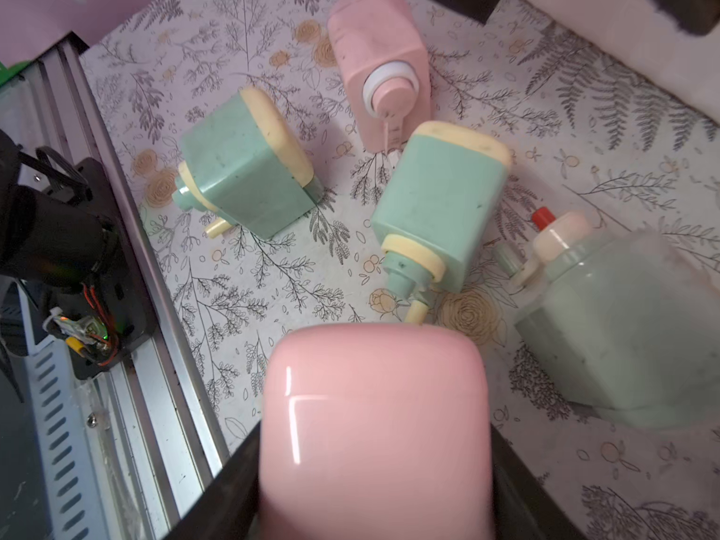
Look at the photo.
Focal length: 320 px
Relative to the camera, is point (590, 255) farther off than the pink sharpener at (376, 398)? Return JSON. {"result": true}
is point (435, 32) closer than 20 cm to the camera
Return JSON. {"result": false}
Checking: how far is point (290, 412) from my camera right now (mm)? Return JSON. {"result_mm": 70}
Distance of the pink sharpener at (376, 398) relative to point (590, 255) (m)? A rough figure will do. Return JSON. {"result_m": 0.11}
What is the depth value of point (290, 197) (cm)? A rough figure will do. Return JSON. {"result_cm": 23}
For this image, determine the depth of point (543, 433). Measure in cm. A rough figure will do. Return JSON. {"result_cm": 18}
